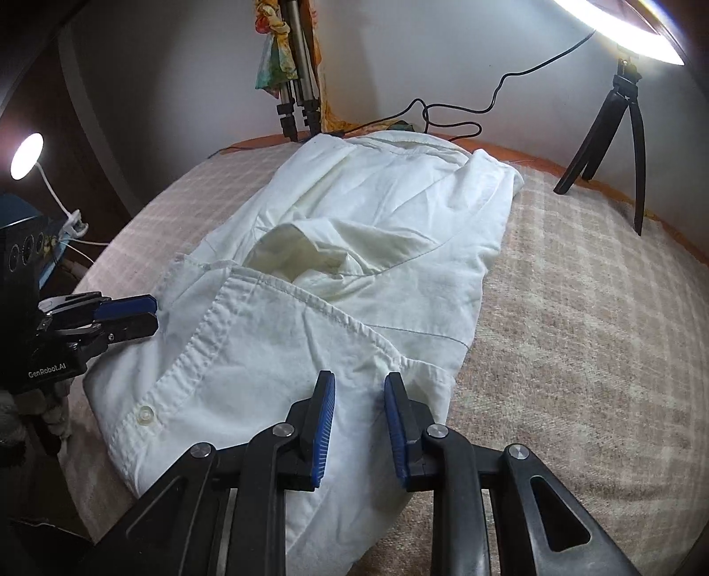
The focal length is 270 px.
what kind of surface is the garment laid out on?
a beige-brown plaid cloth surface
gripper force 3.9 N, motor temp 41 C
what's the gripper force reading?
3.9 N
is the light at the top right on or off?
It's switched on.
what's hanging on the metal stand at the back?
colourful patterned fabric
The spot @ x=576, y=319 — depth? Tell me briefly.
Maybe 14.3 cm.
